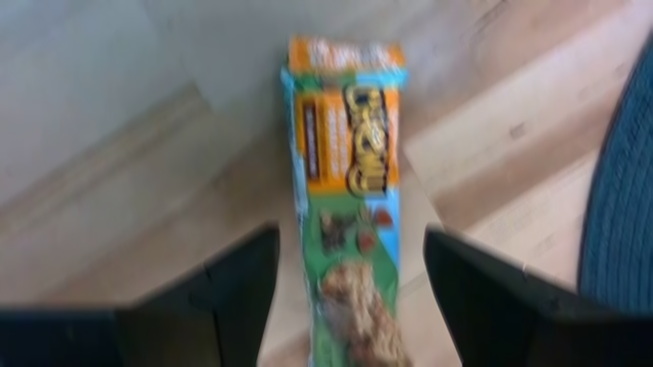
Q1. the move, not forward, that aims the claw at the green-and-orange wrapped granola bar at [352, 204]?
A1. Left by 0.3 centimeters / up by 1.5 centimeters

